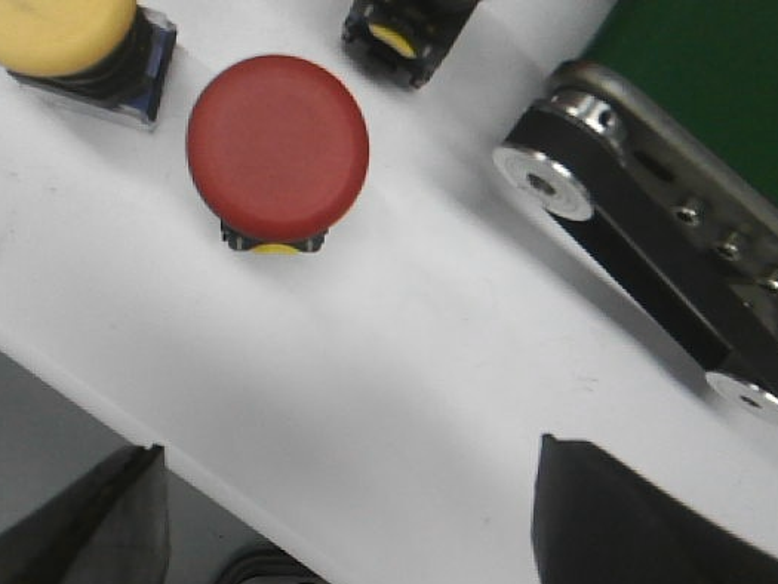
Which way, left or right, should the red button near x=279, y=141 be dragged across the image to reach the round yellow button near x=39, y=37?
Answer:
Left.
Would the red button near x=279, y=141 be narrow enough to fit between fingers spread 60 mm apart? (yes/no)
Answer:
Yes.
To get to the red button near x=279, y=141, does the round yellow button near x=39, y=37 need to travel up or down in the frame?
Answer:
Down.
